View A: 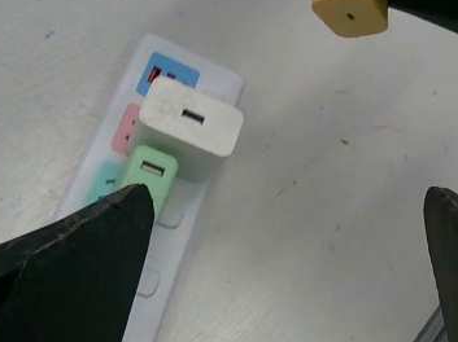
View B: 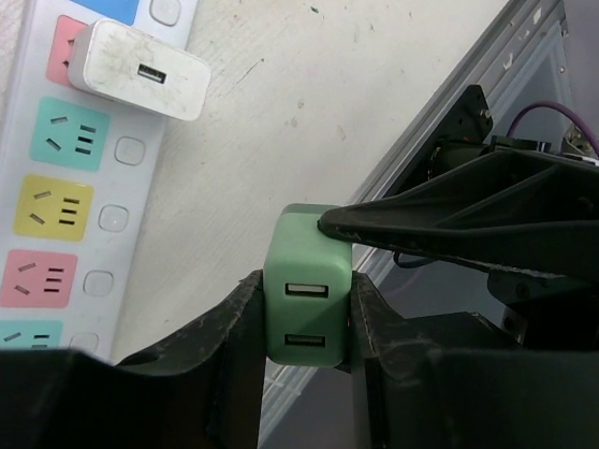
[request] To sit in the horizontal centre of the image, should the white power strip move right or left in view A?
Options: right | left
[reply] right
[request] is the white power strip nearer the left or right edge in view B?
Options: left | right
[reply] left
